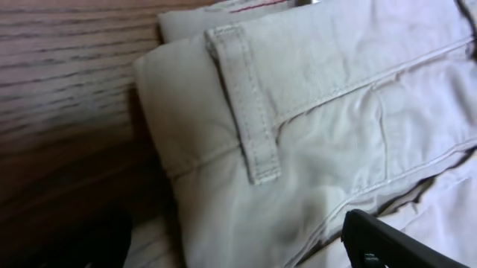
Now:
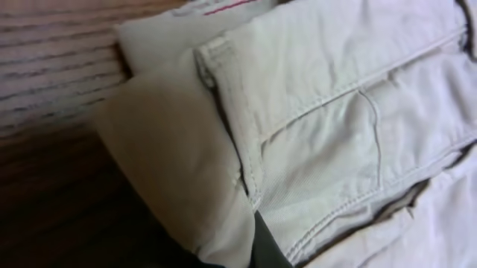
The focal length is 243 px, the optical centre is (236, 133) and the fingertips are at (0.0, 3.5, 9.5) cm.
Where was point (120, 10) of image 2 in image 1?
[159, 8]
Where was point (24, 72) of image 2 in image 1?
[84, 56]
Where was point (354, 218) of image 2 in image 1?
[361, 206]
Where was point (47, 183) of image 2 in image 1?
[94, 147]
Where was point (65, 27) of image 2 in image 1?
[118, 21]
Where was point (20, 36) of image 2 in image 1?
[84, 27]
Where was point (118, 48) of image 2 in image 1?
[159, 32]
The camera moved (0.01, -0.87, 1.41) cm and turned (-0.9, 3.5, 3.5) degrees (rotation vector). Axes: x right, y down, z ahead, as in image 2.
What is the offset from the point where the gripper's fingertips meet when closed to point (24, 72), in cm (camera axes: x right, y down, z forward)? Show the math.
In image 1: (84, 56)
Lens distortion: small
With the camera's turn undone = (84, 56) rotated by (0.9, -3.5, -3.5) degrees = (57, 59)
Disparity in x = 57 − 24 = 33 px
Pixels from centre = 57 − 236 = -179 px
Depth = (focal length × move right − pixels from centre × move ahead) ÷ disparity = (243 × 0.01 − (-179) × 1.41) ÷ 33 = (2.43 − (-252.39)) ÷ 33 = 254.82 ÷ 33 = 7.7 cm
Right of the camera = (x − centre x) × depth ÷ focal length = (24 − 236) × 7.7 ÷ 243 = -6.7 cm
Down from the camera = (y − centre y) × depth ÷ focal length = (72 − 133) × 7.7 ÷ 243 = -1.9 cm
From the fingertips = (right, down, depth) − fingertips = (-6.7, -1.9, 7.7) − (0.0, 3.5, 9.5) = (-6.7, -5.4, -1.8) cm
Is that point where the fingertips would close? no
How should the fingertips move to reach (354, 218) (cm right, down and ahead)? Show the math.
In image 1: (361, 206)
Lens distortion: small
With the camera's turn undone = (361, 206) rotated by (0.9, -3.5, -3.5) degrees = (346, 193)
Disparity in y = 193 − 218 = -25 px
Pixels from centre = 193 − 133 = 60 px
Depth = (focal length × move down − pixels from centre × move ahead) ÷ disparity = (243 × (-0.87) − 60 × 1.41) ÷ (-25) = (-211.41 − 84.6) ÷ (-25) = -296.01 ÷ (-25) = 11.8 cm
Right of the camera = (x − centre x) × depth ÷ focal length = (354 − 236) × 11.8 ÷ 243 = 5.7 cm
Down from the camera = (y − centre y) × depth ÷ focal length = (218 − 133) × 11.8 ÷ 243 = 4.1 cm
From the fingertips = (right, down, depth) − fingertips = (5.7, 4.1, 11.8) − (0.0, 3.5, 9.5) = (5.7, 0.6, 2.3) cm
Is that point where the fingertips would close? no
